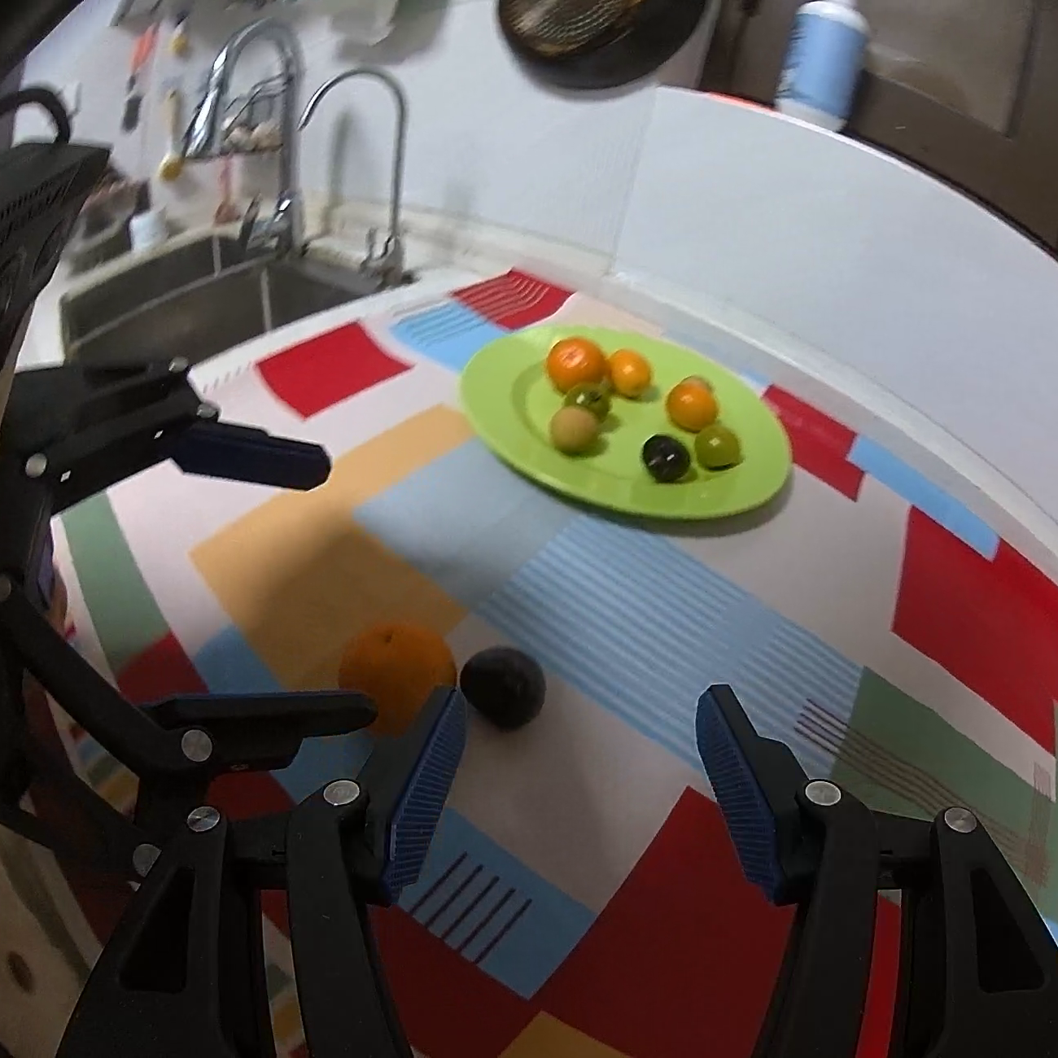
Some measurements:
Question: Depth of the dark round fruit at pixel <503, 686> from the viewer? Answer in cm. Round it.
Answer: 16 centimetres

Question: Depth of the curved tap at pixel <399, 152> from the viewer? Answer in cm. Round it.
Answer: 35 centimetres

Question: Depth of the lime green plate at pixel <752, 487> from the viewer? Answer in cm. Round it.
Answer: 27 centimetres

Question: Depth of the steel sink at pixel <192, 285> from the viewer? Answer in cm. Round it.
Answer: 46 centimetres

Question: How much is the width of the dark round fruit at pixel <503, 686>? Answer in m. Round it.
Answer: 0.03 metres

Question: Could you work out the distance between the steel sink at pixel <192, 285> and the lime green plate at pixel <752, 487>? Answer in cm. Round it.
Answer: 75 centimetres

